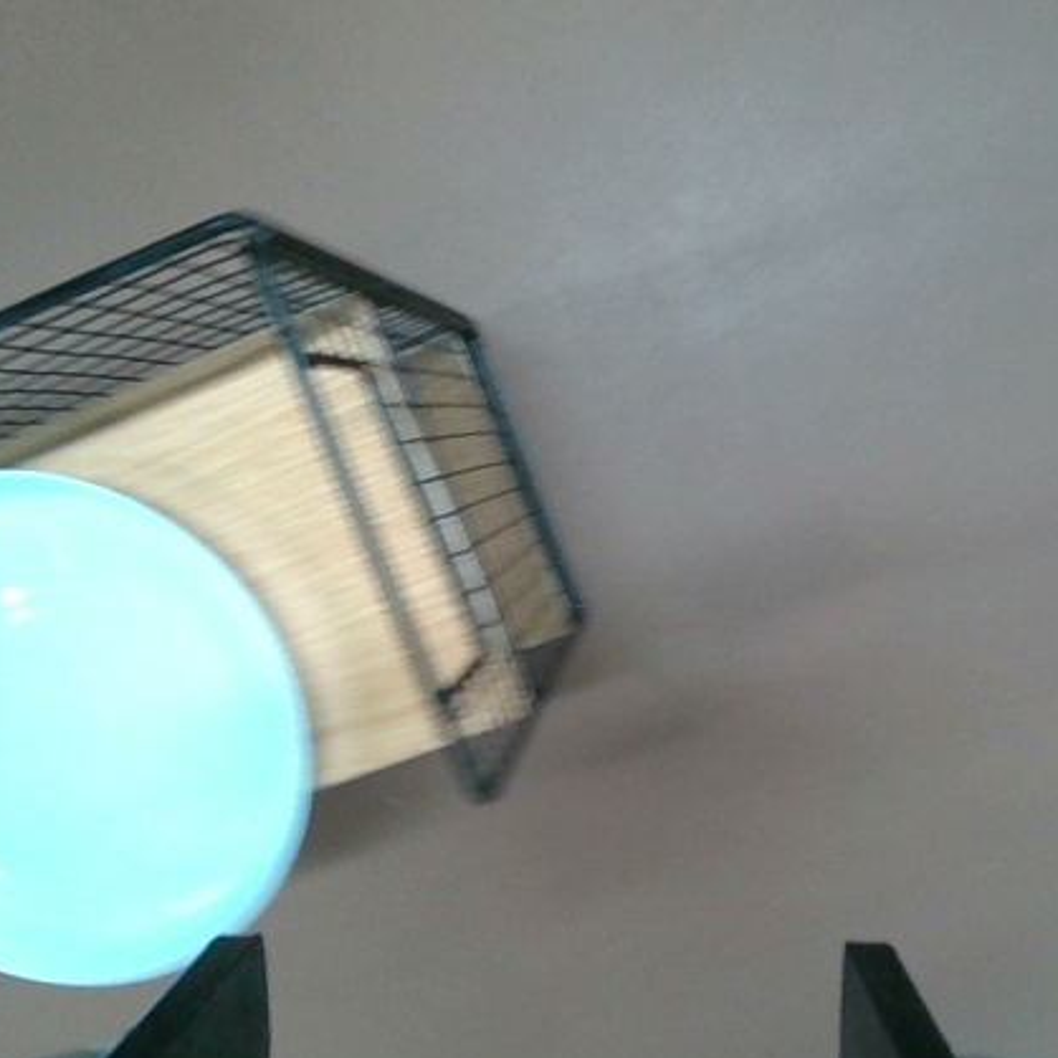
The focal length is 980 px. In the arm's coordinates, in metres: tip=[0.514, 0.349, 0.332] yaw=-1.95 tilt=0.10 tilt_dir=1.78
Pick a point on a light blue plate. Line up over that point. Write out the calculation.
Light blue plate: at (62, 745)
Spot straight below the gripper: (656, 615)
Gap right in the image: about -0.206 m
Gap up in the image: about -0.018 m
Image right, in the arm's axes = (cos(yaw), sin(yaw)) = (cos(-1.95), sin(-1.95)) = (-0.370, -0.929)
Image up, in the arm's axes = (-sin(yaw), cos(yaw)) = (0.929, -0.370)
Move = gap right * image right + gap up * image up = -0.206 * (-0.370, -0.929) + (-0.018) * (0.929, -0.370) = (0.059, 0.198) m
New position = tip + move = (0.514, 0.349) + (0.059, 0.198) = (0.573, 0.547) m
Distance to move = sqrt(0.059^2 + 0.198^2) = 0.207 m
Lined up before moving (within 0.02 m)? 0.207 >= 0.02, so no
